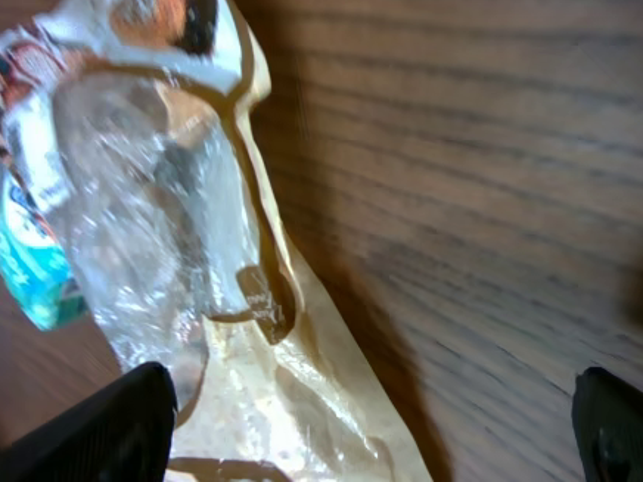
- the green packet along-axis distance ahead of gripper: 10.8 cm
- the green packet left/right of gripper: left
